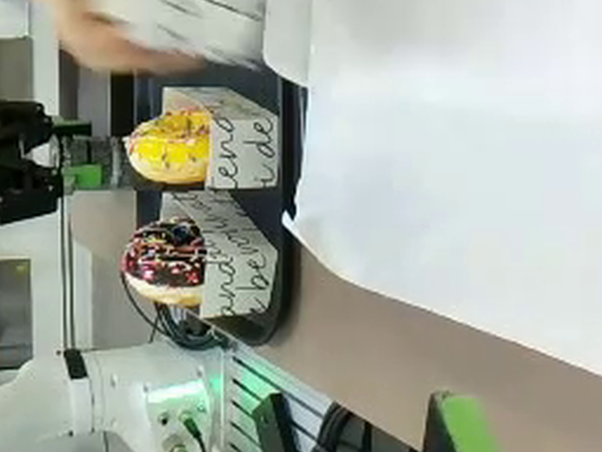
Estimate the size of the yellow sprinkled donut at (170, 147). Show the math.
True size ≈ 4.5 cm
Opposite edges: (169, 114), (169, 182)
Apparent size = 182 - 114 = 68 px
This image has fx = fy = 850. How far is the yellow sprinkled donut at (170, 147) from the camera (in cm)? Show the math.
Distance from the camera = focal length · true size / apparent size = 850 · 4.5 / 68 = 56.2 cm
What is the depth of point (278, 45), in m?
0.483
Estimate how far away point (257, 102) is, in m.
0.606
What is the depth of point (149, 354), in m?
1.122
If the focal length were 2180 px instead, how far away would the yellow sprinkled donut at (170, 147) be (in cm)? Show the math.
Distance from the camera = focal length · true size / apparent size = 2180 · 4.5 / 68 = 144.3 cm
